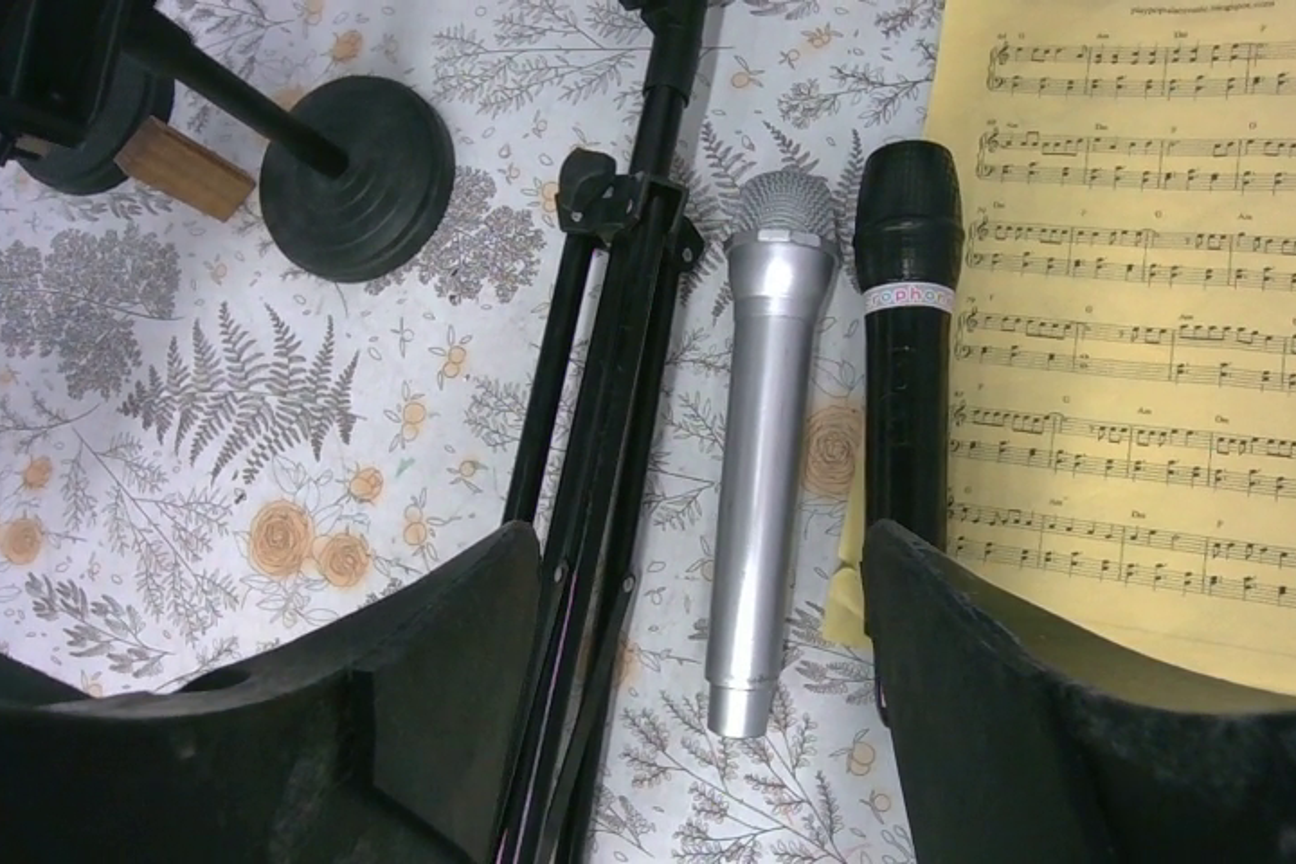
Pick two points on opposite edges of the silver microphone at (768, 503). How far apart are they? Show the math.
Physical size ≈ 23.0 cm
Edge pixels: (757, 736), (786, 170)
Size in pixels = √((786 − 757)² + (736 − 170)²) = 567 px
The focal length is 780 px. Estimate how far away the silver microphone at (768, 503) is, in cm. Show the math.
Depth = focal length × physical size ÷ size in pixels = 780 × 23.0 ÷ 567 = 31.6 cm
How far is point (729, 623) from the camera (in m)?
0.313
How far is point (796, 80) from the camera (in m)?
0.372
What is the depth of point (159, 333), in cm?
44.0
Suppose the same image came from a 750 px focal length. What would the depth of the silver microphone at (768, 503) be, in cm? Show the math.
Depth = focal length × physical size ÷ size in pixels = 750 × 23.0 ÷ 567 = 30.4 cm
